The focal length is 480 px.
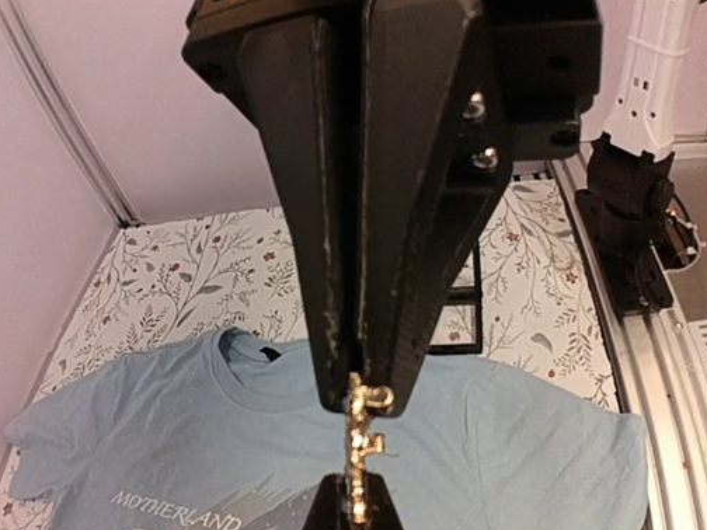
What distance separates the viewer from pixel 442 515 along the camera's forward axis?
356mm

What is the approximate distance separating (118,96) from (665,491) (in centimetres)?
83.5

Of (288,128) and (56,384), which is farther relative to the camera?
(56,384)

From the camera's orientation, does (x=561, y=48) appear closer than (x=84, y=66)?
Yes

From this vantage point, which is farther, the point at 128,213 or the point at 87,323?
the point at 128,213

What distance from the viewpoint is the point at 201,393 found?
1.615ft

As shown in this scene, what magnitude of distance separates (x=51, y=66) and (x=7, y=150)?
155 millimetres

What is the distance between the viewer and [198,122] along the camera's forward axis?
2.204ft

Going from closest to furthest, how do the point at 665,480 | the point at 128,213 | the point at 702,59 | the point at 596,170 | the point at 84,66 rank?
1. the point at 665,480
2. the point at 596,170
3. the point at 702,59
4. the point at 84,66
5. the point at 128,213

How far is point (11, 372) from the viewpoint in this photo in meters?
0.537

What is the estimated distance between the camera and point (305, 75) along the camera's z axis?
8.7 cm

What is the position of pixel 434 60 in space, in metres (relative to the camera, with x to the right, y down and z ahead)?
(0.014, -0.036, 0.078)

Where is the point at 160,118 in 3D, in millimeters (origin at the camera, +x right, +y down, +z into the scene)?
(-295, -223, 668)

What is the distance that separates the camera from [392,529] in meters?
0.072

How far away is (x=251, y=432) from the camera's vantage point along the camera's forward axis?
1.474 feet

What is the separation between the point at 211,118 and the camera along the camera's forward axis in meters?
0.666

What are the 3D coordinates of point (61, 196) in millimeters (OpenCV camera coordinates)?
(-471, -107, 668)

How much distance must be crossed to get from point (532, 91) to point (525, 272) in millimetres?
432

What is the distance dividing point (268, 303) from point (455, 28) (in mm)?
513

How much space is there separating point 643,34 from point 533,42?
34.5cm

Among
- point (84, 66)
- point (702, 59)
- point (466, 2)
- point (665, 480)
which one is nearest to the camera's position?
point (466, 2)

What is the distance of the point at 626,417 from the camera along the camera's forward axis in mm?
366

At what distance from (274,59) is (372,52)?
22 mm
